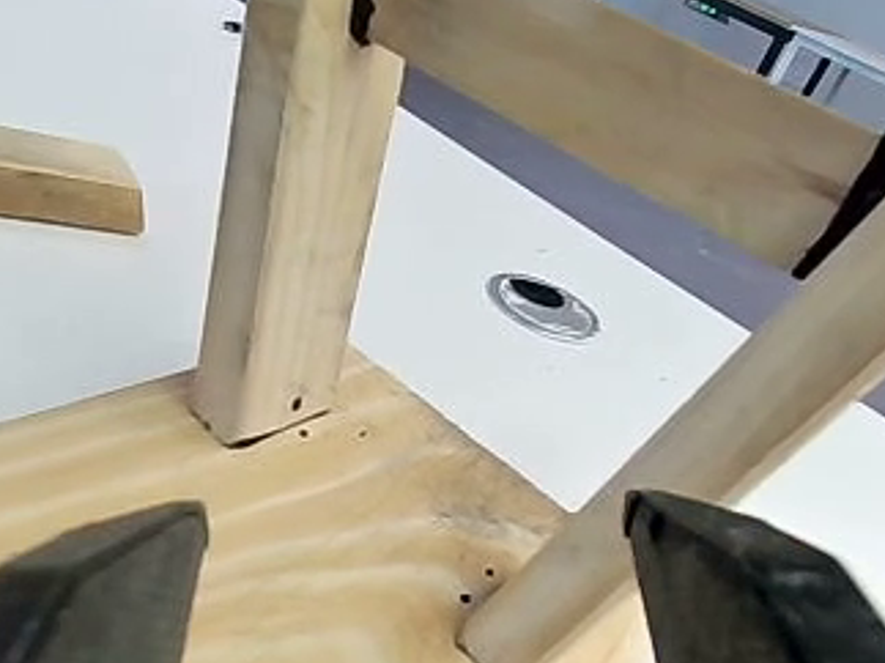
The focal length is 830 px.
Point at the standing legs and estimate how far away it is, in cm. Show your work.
Position in the image: (310, 61)
Opposite edges: (243, 55), (400, 80)
Size in pixels = sqrt((400 - 243)^2 + (80 - 55)^2) = 159 px
Real size ≈ 3.4 cm
Distance from the camera = focal length * real size / size in pixels = 830 * 3.4 / 159 = 17.7 cm
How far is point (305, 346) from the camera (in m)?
0.211
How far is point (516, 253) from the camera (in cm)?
41.3
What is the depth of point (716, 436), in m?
0.141
